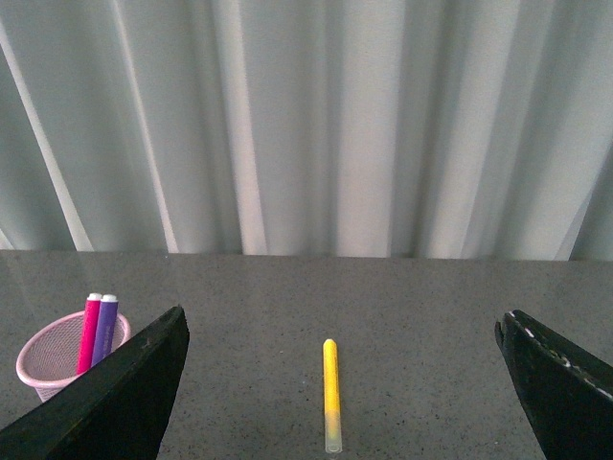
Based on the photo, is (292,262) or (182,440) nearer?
(182,440)

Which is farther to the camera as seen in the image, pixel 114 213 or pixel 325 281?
pixel 114 213

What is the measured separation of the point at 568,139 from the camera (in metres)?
0.540

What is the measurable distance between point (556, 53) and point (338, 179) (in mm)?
337

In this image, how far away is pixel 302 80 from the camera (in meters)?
0.534

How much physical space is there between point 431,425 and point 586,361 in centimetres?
34.6

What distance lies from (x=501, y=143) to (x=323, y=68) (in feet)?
0.920

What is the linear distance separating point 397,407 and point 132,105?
1.662 feet

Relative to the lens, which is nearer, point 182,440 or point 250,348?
point 182,440

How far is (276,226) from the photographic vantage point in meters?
0.634

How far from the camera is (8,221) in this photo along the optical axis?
0.654 metres

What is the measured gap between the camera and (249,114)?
52.6 centimetres

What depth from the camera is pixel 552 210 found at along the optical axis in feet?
1.961

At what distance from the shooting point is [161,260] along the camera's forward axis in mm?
640

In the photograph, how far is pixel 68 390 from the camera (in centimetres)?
6.8

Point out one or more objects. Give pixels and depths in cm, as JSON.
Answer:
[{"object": "cup", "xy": [63, 359], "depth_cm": 36.6}]

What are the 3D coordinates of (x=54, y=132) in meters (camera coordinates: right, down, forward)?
(-0.367, -0.148, 0.549)

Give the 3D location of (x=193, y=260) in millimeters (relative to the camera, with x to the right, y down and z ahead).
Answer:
(-189, 43, 639)
